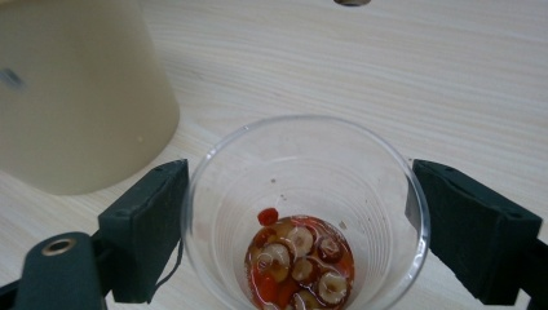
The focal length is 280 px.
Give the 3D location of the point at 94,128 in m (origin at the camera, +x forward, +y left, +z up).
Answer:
(0.171, 0.109, 0.016)

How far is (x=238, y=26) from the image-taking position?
343 mm

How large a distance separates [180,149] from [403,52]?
240mm

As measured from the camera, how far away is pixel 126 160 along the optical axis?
7.87 inches

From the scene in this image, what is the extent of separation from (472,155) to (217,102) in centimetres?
20.8

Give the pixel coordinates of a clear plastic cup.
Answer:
[304,169]

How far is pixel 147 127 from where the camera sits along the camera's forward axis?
0.667 feet

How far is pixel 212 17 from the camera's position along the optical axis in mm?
364

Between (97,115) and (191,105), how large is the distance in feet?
0.323

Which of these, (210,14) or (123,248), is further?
(210,14)

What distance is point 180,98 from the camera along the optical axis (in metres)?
0.264

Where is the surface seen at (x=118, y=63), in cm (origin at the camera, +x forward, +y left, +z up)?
(16.3, 9.1, 5.3)

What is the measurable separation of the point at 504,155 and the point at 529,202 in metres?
0.037

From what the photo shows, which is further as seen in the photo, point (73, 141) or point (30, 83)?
point (73, 141)

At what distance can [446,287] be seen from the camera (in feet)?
0.494

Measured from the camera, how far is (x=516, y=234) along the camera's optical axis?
0.060 meters

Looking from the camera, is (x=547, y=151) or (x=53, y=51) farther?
(x=547, y=151)

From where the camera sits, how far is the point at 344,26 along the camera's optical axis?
0.328m
